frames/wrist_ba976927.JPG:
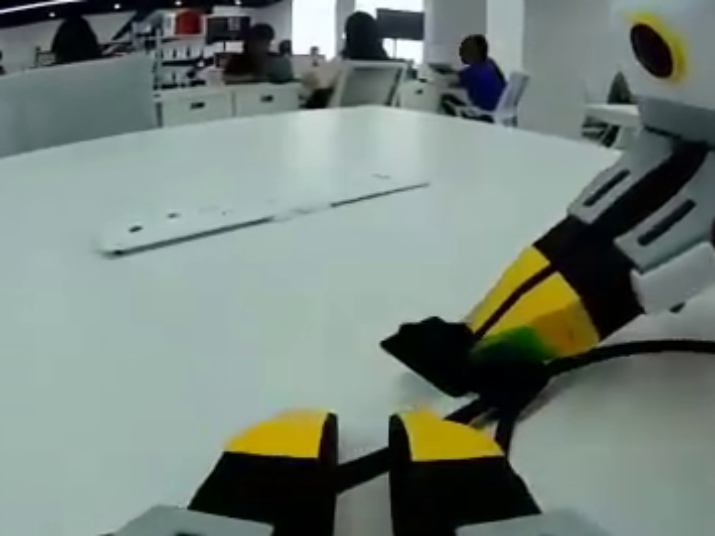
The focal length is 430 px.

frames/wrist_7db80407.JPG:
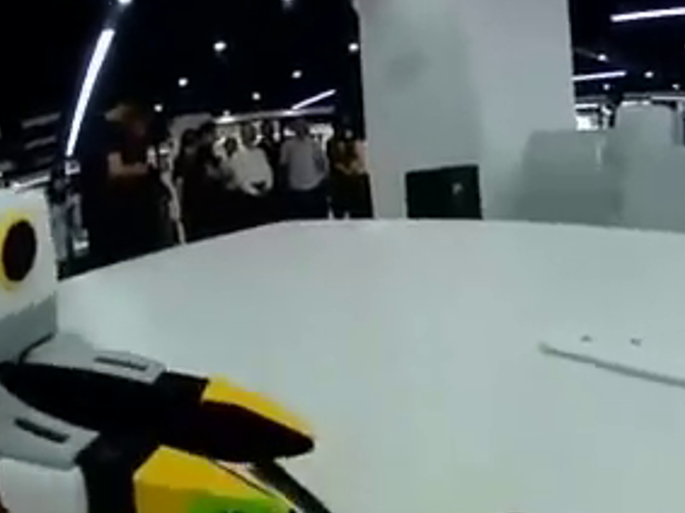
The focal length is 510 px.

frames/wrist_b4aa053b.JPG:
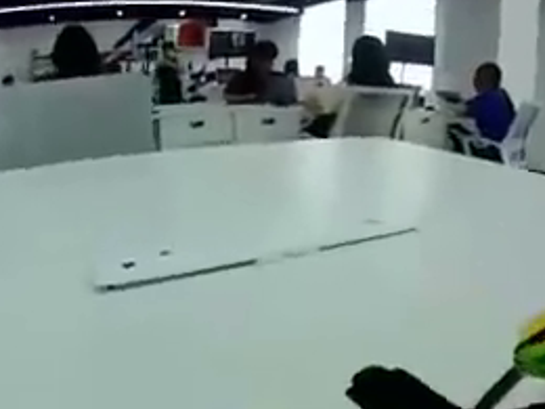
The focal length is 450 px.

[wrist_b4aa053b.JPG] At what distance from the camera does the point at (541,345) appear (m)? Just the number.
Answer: 0.141
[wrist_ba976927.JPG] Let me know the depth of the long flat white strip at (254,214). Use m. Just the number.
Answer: 0.321
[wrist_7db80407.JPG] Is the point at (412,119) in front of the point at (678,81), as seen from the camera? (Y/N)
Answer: Y
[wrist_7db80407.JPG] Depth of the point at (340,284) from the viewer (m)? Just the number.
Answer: 0.677
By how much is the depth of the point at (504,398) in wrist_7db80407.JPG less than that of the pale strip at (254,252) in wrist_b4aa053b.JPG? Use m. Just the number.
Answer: 0.085
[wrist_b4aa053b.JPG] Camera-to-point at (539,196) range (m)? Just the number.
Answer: 0.544
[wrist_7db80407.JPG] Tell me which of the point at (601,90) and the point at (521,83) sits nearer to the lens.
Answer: point at (521,83)
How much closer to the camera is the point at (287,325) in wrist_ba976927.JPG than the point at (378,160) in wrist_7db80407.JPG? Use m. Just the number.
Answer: 3.248
